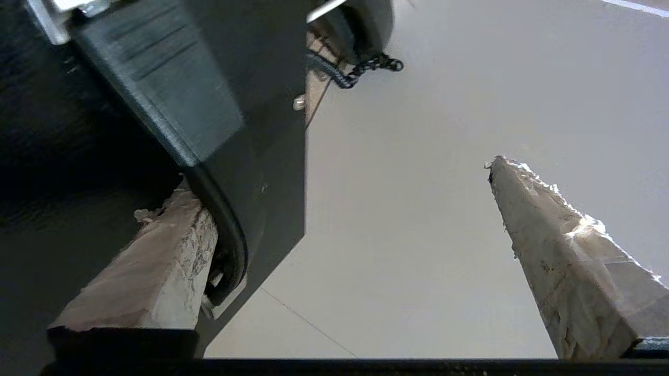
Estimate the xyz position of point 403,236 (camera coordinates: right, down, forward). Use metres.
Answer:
(0.091, 0.060, 0.454)

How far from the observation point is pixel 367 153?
473 millimetres

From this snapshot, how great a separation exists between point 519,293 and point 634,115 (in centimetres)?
24.0

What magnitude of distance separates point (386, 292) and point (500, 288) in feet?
0.469

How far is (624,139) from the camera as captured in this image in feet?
1.230

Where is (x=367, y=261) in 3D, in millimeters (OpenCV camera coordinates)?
(44, 98, 469)

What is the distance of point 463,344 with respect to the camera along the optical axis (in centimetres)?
42.5

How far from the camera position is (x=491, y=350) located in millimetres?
414

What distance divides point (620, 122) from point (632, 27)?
0.108m

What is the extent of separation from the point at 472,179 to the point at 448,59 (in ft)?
0.530

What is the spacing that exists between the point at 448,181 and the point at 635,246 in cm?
21.1

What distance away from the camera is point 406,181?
0.455 metres

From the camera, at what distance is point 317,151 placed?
497 millimetres

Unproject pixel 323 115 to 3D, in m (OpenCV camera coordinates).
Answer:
(-0.018, -0.113, 0.495)

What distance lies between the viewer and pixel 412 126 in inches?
17.87

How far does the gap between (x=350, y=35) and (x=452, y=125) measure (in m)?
0.172

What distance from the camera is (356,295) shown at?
47.4 cm

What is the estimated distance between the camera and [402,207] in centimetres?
45.6
